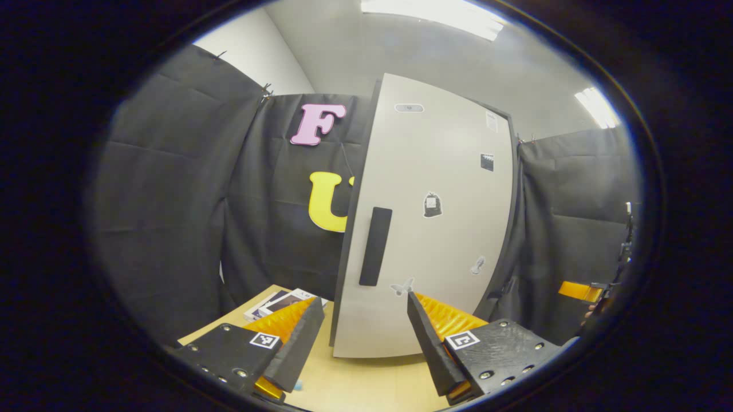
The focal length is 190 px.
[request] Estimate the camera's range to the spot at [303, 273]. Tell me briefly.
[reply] Roughly 35.8 in.
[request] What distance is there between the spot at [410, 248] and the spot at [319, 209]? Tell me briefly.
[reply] 24.3 in
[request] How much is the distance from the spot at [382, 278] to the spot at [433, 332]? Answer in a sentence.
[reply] That's roughly 12.6 in.
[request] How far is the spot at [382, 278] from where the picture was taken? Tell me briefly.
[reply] 15.4 in from the camera.
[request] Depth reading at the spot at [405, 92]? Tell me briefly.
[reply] 15.2 in from the camera.
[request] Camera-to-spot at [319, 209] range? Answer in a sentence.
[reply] I'd say 35.5 in.
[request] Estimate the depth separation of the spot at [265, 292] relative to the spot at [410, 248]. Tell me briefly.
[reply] Close to 16.8 in.
